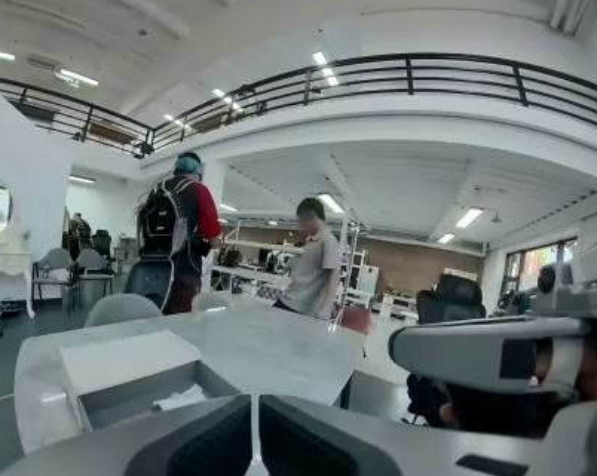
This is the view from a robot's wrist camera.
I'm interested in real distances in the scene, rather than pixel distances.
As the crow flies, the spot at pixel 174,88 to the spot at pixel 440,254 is twenty-six feet.
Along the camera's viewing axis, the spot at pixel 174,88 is sixteen feet out.
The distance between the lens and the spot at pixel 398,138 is seven feet.
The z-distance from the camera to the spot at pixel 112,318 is two feet.
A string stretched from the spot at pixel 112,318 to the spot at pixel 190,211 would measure three feet.
